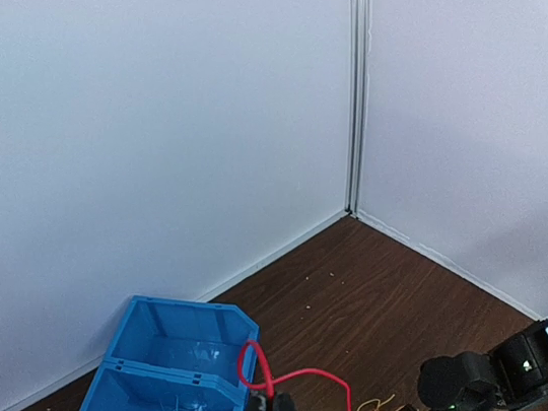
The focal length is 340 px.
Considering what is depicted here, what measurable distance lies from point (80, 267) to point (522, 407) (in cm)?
67.6

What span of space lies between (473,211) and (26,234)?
2.952 ft

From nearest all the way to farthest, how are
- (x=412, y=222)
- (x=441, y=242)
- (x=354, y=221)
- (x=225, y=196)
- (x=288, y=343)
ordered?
(x=288, y=343)
(x=225, y=196)
(x=441, y=242)
(x=412, y=222)
(x=354, y=221)

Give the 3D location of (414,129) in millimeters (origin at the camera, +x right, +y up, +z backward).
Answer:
(336, 186, -762)

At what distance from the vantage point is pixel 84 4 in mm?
380

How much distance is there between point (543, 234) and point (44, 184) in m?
0.947

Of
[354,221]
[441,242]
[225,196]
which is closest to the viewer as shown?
[225,196]

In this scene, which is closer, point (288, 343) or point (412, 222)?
point (288, 343)

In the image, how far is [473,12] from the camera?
0.535 metres

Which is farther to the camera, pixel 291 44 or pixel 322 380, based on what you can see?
pixel 291 44

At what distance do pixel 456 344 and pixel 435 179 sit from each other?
0.389 m

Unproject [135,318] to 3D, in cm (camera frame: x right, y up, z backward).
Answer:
(-25.8, -20.7, -57.6)

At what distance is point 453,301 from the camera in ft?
2.198

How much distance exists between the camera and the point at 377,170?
35.50 inches

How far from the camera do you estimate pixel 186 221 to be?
2.140 ft

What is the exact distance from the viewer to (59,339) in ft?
1.754

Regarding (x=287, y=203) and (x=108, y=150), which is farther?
(x=287, y=203)

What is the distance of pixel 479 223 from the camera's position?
2.320ft

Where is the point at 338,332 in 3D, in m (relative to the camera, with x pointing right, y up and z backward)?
(0.129, -0.250, -0.639)

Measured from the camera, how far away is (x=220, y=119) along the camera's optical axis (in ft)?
2.033

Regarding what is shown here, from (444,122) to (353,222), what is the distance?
1.244ft

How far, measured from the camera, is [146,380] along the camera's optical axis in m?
0.460

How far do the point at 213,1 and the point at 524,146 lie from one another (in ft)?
2.130
